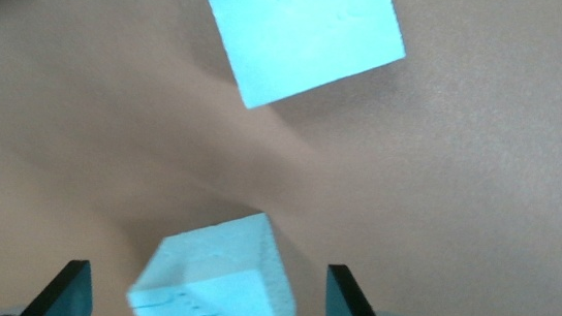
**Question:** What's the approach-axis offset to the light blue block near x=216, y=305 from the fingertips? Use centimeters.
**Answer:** Something like 0.7 cm.

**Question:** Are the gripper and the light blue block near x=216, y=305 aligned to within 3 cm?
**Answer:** Yes.

